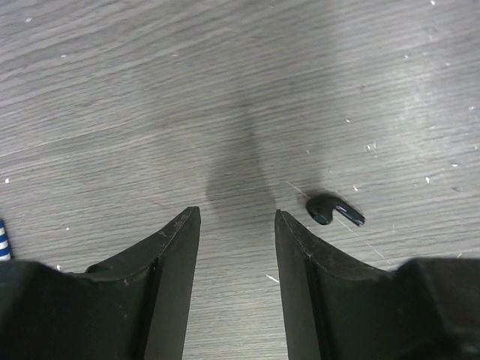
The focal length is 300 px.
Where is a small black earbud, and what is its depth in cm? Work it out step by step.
Pixel: (320, 206)
Edges: (307, 208), (355, 209)
Size in pixels = sqrt((355 - 307)^2 + (209 - 208)^2) = 48 px
Physical size ≈ 2.5 cm
Depth = focal length * physical size / size in pixels = 300 * 2.5 / 48 = 15.6 cm
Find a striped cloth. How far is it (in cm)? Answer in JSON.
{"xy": [5, 247], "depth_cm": 19.1}
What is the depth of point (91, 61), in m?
0.14
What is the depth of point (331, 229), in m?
0.16
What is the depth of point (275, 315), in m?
0.19
